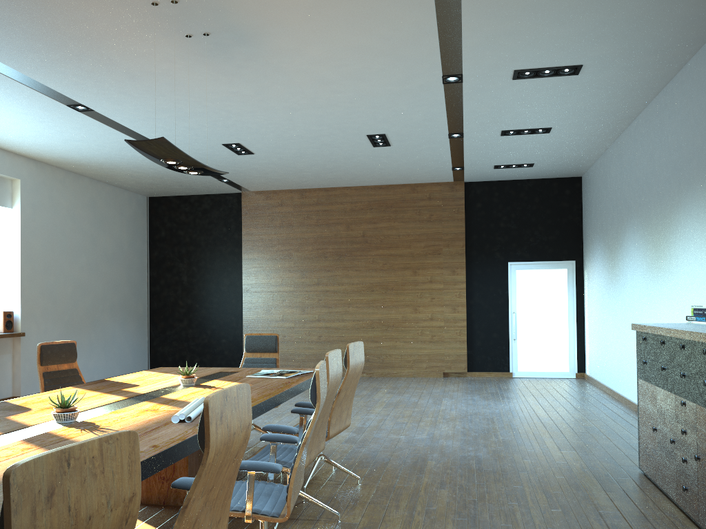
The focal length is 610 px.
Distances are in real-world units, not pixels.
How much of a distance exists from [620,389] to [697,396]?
17.1 feet

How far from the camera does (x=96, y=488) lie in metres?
1.42

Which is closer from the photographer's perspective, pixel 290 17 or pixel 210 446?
pixel 210 446

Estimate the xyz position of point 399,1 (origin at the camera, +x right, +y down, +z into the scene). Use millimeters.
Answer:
(352, -2207, 4617)

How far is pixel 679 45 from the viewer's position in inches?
216

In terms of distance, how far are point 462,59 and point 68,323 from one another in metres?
7.81

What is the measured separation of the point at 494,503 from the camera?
14.2 feet

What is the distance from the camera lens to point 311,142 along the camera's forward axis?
8.63 m

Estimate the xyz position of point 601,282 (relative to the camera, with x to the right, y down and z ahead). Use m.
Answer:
(3.97, -0.17, 9.77)

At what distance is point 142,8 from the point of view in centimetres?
468

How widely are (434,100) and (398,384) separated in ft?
17.5

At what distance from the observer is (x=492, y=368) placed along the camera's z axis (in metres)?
11.5

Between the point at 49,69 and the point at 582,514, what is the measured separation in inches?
237

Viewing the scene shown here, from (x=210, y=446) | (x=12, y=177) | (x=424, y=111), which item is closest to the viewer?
(x=210, y=446)

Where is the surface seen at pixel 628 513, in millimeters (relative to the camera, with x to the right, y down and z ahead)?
(1845, 1481, 4092)

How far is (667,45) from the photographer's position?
5475 mm

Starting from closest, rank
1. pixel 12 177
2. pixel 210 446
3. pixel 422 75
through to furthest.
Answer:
1. pixel 210 446
2. pixel 422 75
3. pixel 12 177

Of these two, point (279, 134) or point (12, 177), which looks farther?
point (12, 177)

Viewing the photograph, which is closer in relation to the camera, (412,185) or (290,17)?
(290,17)

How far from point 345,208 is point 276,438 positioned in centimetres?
883

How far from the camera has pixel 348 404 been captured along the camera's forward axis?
500 centimetres

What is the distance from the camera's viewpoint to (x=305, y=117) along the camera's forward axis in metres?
7.47

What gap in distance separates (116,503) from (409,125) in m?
7.05
